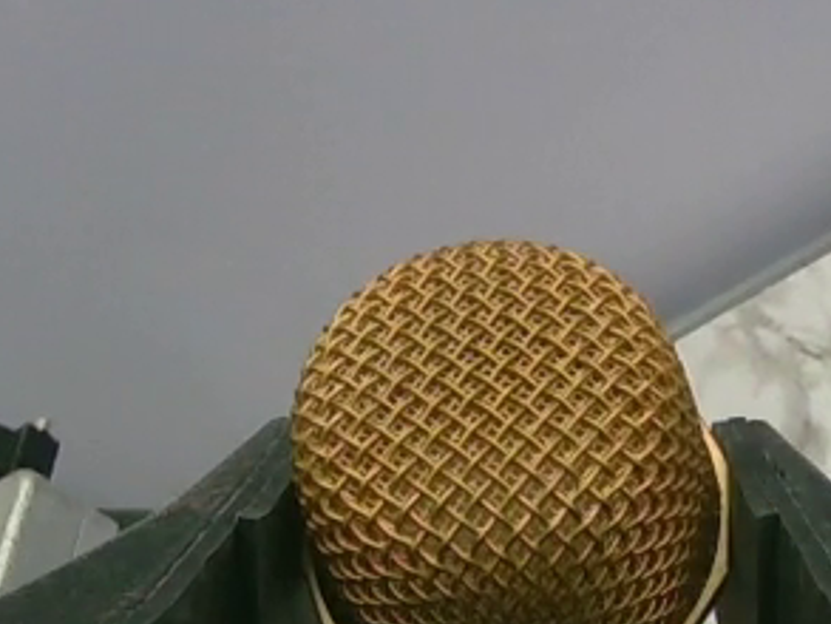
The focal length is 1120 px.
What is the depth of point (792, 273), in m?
0.847
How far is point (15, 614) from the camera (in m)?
0.084
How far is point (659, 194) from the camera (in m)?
0.795
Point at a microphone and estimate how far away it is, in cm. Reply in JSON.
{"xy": [511, 475], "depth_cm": 10.5}
